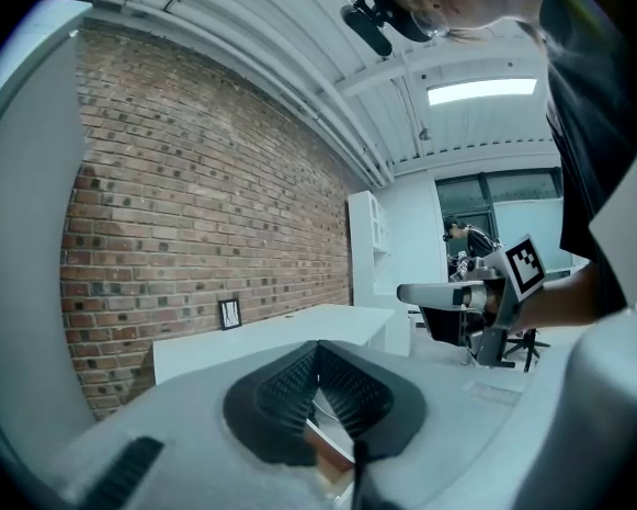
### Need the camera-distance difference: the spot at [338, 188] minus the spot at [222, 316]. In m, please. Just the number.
1.174

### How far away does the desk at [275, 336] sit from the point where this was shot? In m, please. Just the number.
0.696

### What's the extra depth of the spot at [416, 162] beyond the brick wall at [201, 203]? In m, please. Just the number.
1.752

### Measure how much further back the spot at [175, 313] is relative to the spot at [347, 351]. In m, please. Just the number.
0.481

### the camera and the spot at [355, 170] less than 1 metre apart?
Nope

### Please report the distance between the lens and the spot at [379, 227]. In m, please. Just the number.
2.036

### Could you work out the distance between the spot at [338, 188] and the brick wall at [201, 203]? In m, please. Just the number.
1.534

